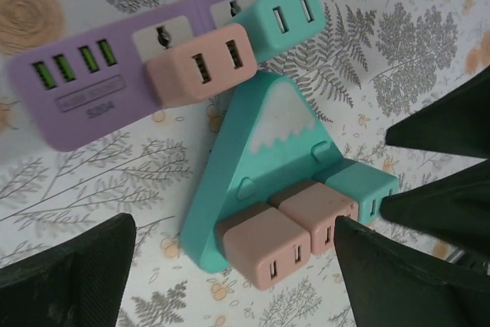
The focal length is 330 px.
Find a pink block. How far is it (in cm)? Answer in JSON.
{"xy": [198, 69], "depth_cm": 14.3}
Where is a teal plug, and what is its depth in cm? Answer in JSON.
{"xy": [289, 17], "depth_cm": 16.0}
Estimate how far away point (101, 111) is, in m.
0.167
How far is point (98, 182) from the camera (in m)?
0.202
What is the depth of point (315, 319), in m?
0.331
